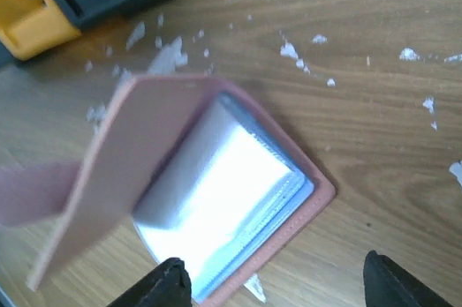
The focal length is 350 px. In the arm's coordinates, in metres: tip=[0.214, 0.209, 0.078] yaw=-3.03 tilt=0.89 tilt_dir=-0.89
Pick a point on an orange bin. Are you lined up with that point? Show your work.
Orange bin: at (30, 24)
Spot straight below the gripper: (364, 264)
Offset right in the image ≈ -0.282 m
Offset up in the image ≈ 0.207 m
Image right, in the arm's axes = (cos(yaw), sin(yaw)) = (cos(-3.03), sin(-3.03)) = (-0.994, -0.111)
Image up, in the arm's axes = (-sin(yaw), cos(yaw)) = (0.111, -0.994)
Move = offset right × image right + offset up × image up = -0.282 × (-0.994, -0.111) + 0.207 × (0.111, -0.994) = (0.303, -0.174) m
Goal = tip + move = (0.214, 0.209) + (0.303, -0.174) = (0.517, 0.035) m
Distance to move = √(0.303² + (-0.174)²) = 0.349 m
Lined up (within 0.02 m)? 0.349 ≥ 0.02, so no
